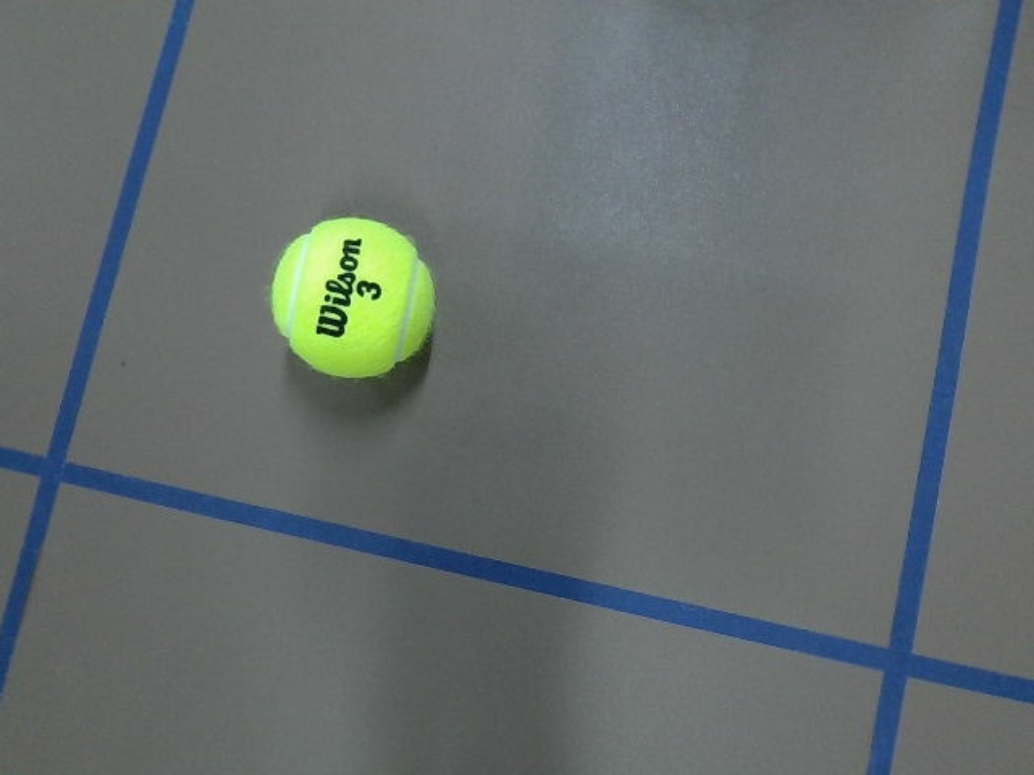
1. Measure the width of the Wilson tennis ball from the image. Answer in centimetres. Roughly is fine.
7 centimetres
